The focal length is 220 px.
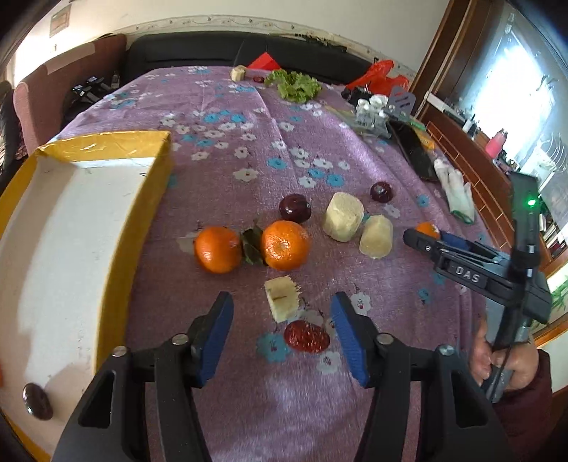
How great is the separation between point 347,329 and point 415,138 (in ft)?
1.50

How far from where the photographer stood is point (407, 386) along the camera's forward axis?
0.05 m

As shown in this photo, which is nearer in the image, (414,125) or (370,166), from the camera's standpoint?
(370,166)

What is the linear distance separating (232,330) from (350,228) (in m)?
0.13

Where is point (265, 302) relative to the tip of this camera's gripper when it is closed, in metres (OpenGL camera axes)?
(-0.012, -0.010, -0.021)

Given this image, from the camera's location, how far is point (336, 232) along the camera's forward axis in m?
0.19

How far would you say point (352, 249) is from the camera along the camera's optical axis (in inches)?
7.80

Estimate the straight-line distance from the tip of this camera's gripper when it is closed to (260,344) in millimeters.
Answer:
38

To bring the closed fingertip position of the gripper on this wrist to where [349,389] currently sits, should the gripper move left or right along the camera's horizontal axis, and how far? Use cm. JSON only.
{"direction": "right", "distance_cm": 4.8}

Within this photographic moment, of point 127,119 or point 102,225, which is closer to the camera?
point 102,225

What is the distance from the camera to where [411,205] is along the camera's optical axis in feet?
0.87

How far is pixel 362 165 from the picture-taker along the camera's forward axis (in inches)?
11.50

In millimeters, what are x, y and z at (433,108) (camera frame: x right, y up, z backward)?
(931, 805, -918)

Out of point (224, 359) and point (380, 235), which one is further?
point (380, 235)

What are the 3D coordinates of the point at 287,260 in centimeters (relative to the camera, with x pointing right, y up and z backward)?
(0.3, -1.5, -15.0)

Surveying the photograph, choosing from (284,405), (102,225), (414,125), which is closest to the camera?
(284,405)

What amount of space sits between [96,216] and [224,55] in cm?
137.3

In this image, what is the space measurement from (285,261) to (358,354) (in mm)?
90

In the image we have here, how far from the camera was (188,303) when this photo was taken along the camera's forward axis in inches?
5.36

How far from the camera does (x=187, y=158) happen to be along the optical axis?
0.22m

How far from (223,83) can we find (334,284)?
0.48m

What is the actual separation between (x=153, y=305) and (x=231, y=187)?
132mm

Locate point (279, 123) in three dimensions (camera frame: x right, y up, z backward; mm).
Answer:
(-4, 177, -301)

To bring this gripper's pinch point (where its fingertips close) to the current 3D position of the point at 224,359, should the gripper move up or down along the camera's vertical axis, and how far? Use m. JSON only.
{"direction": "down", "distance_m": 0.042}

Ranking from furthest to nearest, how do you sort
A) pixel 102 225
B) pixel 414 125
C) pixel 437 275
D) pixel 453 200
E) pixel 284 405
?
pixel 414 125
pixel 453 200
pixel 437 275
pixel 102 225
pixel 284 405

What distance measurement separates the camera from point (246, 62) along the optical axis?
3.211ft

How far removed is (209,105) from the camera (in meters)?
0.30
